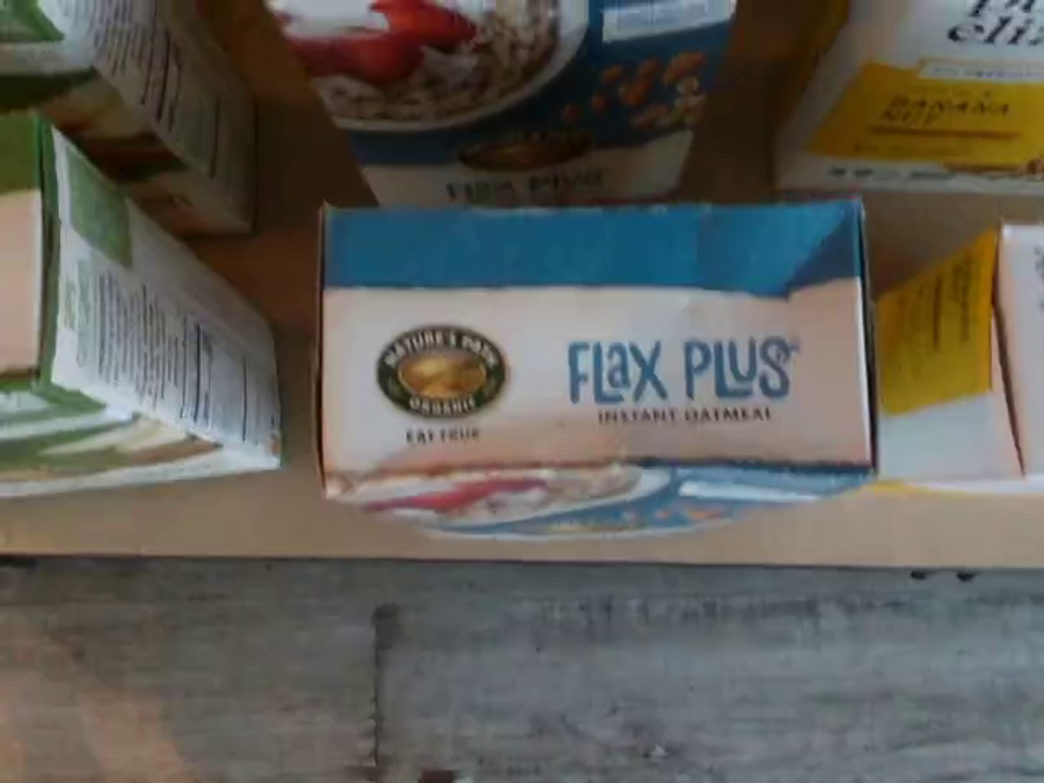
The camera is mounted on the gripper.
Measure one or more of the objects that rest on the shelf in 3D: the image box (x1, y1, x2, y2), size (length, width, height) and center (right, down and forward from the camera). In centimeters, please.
blue white oatmeal box: [320, 201, 874, 538], [12.1, 7.7, 20.3], [1.8, 0.7, 31.9] cm

